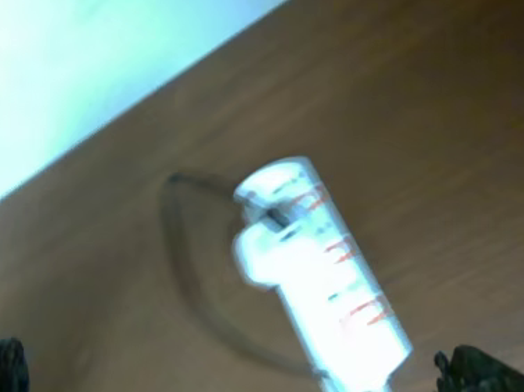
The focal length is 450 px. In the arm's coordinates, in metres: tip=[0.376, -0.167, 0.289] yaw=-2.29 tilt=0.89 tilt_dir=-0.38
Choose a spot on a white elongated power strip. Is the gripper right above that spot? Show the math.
White elongated power strip: at (298, 256)
Where the gripper would land: (382, 379)
Gap right in the image ≈ -0.054 m
Gap up in the image ≈ 0.092 m
Image right, in the arm's axes = (cos(yaw), sin(yaw)) = (cos(-2.29), sin(-2.29)) = (-0.659, -0.752)
Image up, in the arm's axes = (-sin(yaw), cos(yaw)) = (0.752, -0.659)
Move = gap right × image right + gap up × image up = -0.054 × (-0.659, -0.752) + 0.092 × (0.752, -0.659) = (0.105, -0.020) m
Goal = tip + move = (0.376, -0.167) + (0.105, -0.020) = (0.481, -0.187) m
Length of the move = √(0.105² + (-0.020)²) = 0.107 m
Lined up (within 0.02 m)? 0.107 ≥ 0.02, so no
